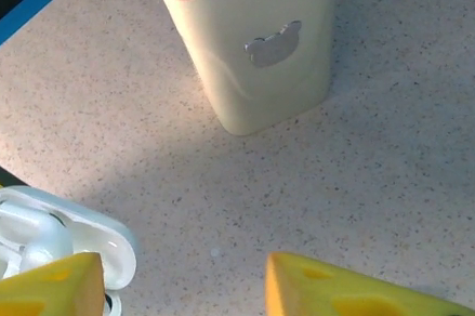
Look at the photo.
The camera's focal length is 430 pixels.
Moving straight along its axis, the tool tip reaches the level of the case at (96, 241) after 4.0 centimeters.
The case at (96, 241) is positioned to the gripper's left.
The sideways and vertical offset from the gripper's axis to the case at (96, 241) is 2.9 centimeters to the left and 2.7 centimeters down.
